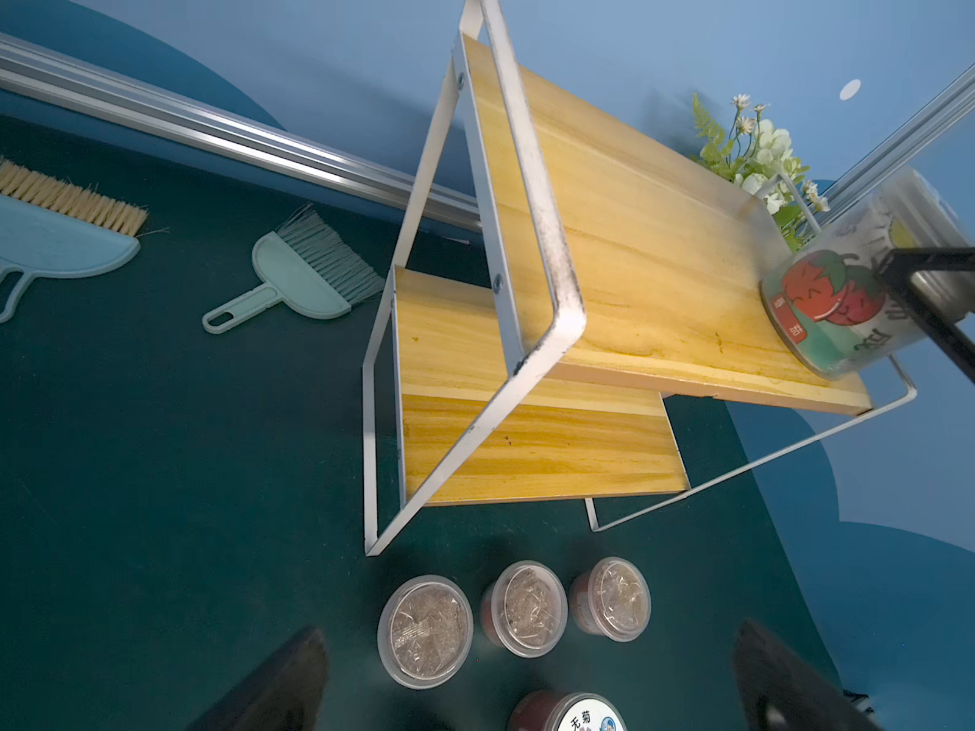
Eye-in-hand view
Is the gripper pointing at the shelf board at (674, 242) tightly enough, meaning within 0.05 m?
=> Nope.
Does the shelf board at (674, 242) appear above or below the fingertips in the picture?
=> Above.
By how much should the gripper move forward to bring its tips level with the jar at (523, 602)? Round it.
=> 20 cm.
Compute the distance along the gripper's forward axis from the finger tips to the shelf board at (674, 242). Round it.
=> 18 cm.
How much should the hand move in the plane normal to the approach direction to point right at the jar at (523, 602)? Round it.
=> 1 cm to the left, then 25 cm down.
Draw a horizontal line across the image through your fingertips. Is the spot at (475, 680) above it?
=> Nope.
